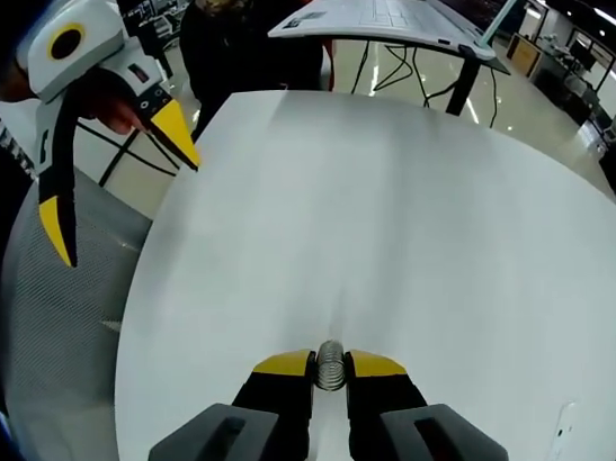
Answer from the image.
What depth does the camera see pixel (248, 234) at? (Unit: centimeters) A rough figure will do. approximately 24 cm
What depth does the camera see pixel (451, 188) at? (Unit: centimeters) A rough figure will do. approximately 25 cm
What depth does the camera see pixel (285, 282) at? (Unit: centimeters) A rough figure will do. approximately 21 cm
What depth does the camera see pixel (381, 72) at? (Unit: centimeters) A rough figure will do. approximately 164 cm
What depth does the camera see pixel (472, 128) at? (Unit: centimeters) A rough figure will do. approximately 30 cm
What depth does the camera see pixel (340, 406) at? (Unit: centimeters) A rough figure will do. approximately 16 cm
